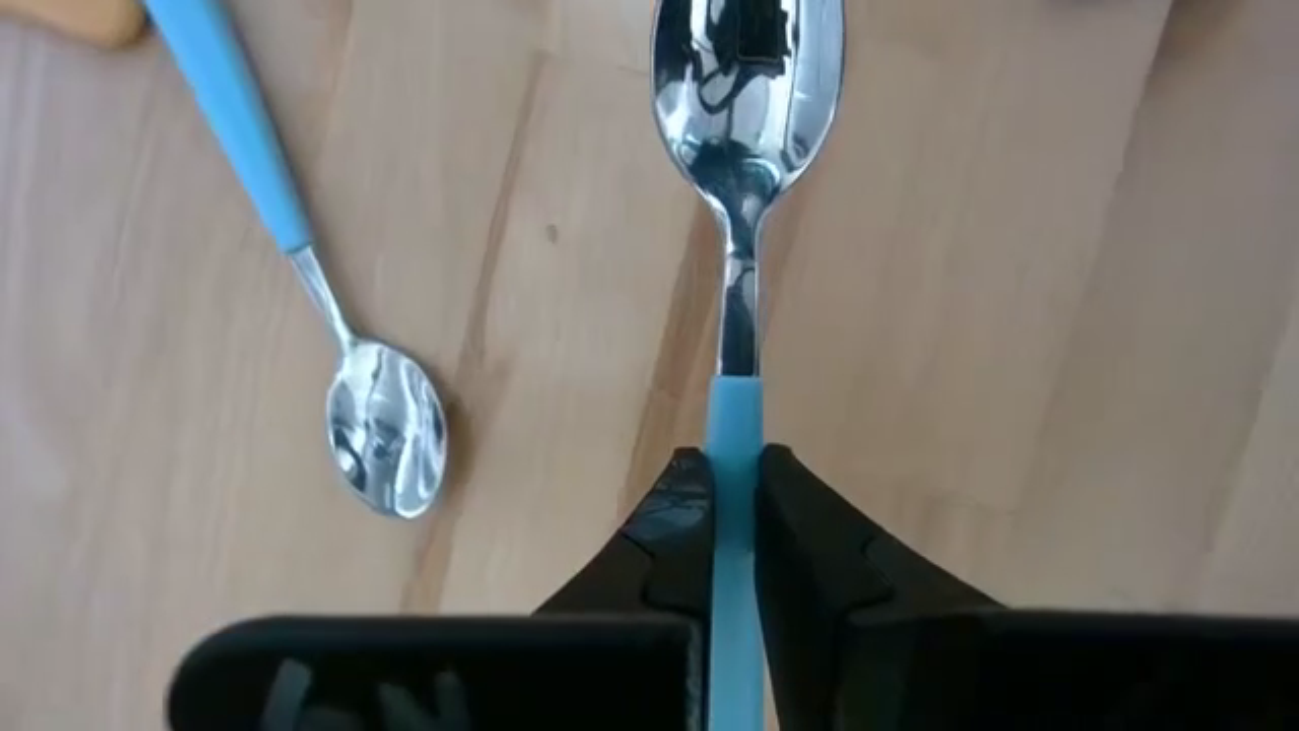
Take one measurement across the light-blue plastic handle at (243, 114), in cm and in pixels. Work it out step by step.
Real size ≈ 1.3 cm
Edges: (214, 130), (262, 104)
Size in pixels = √((262 − 214)² + (130 − 104)²) = 55 px
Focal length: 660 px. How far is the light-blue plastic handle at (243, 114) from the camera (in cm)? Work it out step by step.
Depth = focal length × real size ÷ size in pixels = 660 × 1.3 ÷ 55 = 15.6 cm
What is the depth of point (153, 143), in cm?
16.3
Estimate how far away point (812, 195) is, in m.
0.16
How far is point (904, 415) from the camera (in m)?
0.16
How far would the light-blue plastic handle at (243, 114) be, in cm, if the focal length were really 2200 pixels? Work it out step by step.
Depth = focal length × real size ÷ size in pixels = 2200 × 1.3 ÷ 55 = 52.0 cm
